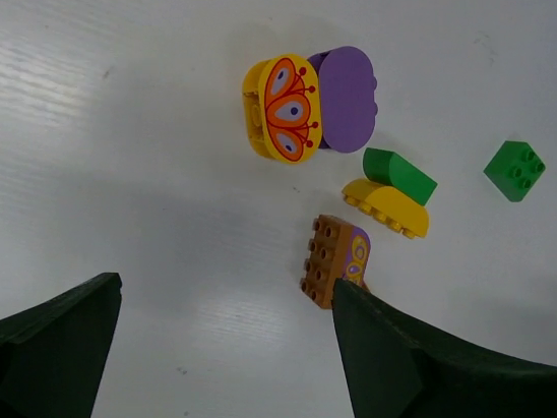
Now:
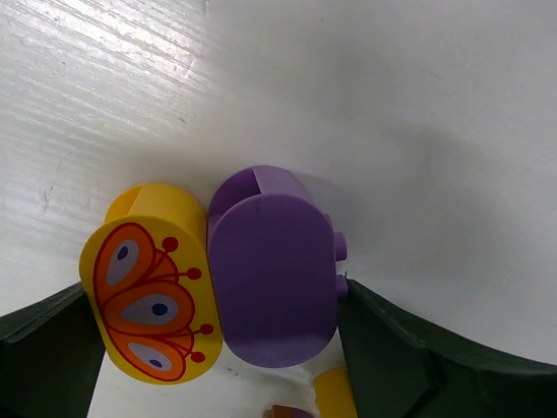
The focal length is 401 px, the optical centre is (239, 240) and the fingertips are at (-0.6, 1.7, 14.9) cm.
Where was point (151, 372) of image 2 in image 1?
[286, 154]
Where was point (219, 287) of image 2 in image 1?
[323, 98]
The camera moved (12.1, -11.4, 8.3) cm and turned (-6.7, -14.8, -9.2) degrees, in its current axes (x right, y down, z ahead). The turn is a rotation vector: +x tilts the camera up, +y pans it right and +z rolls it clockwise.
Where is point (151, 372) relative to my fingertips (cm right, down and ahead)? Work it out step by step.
Same point in image 1: (286, 154)
Lens distortion: small
Corrected for the turn = (286, 154) rotated by (6.7, 14.8, 9.2) degrees = (419, 114)
Shift in x = 419 - 151 = 268 px
Pixels from centre = 419 - 239 = 180 px
Depth = (focal length * move right - pixels from centre * move ahead) / shift = (401 * 12.1 - 180 * 8.3) / 268 = (4852.1 - 1494) / 268 = 3358.1 / 268 = 12.5 cm
Right of the camera = (x - centre x) * depth / focal length = (151 - 239) * 12.5 / 401 = -2.7 cm
Down from the camera = (y - centre y) * depth / focal length = (372 - 240) * 12.5 / 401 = 4.1 cm
Offset = (right, down, depth) - fingertips = (-2.7, 4.1, 12.5) - (-0.6, 1.7, 14.9) = (-2.1, 2.4, -2.4) cm
Is that point where the fingertips would close? maybe
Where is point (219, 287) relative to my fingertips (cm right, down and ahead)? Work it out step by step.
Same point in image 1: (323, 98)
Lens distortion: small
Corrected for the turn = (323, 98) rotated by (6.7, 14.8, 9.2) degrees = (478, 51)
Shift in x = 478 - 219 = 259 px
Pixels from centre = 478 - 239 = 239 px
Depth = (focal length * move right - pixels from centre * move ahead) / shift = (401 * 12.1 - 239 * 8.3) / 259 = (4852.1 - 1983.7) / 259 = 2868.4 / 259 = 11.1 cm
Right of the camera = (x - centre x) * depth / focal length = (219 - 239) * 11.1 / 401 = -0.6 cm
Down from the camera = (y - centre y) * depth / focal length = (287 - 240) * 11.1 / 401 = 1.3 cm
Offset = (right, down, depth) - fingertips = (-0.6, 1.3, 11.1) - (-0.6, 1.7, 14.9) = (0.0, -0.4, -3.8) cm
Is that point where the fingertips would close? no
